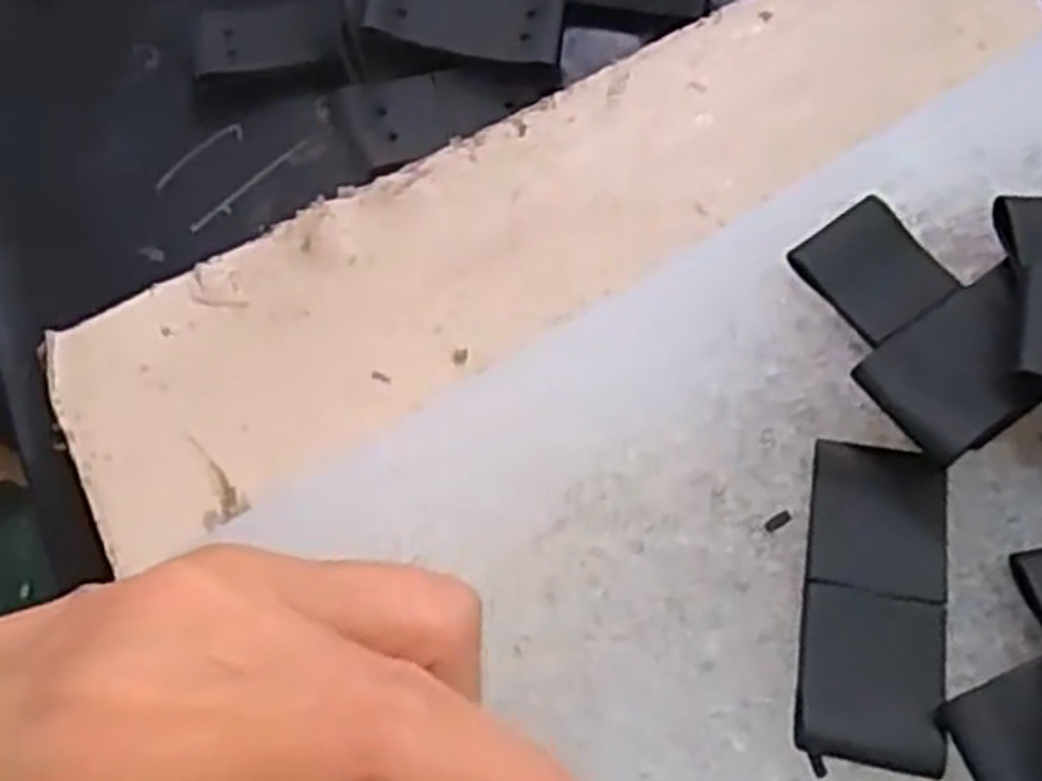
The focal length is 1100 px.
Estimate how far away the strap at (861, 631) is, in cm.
21.7
